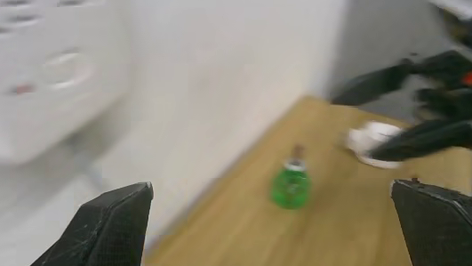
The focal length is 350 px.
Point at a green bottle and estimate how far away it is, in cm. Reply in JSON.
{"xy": [291, 186], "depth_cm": 39.5}
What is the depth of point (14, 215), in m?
0.195
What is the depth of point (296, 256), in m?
0.348
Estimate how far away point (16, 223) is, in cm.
19.8
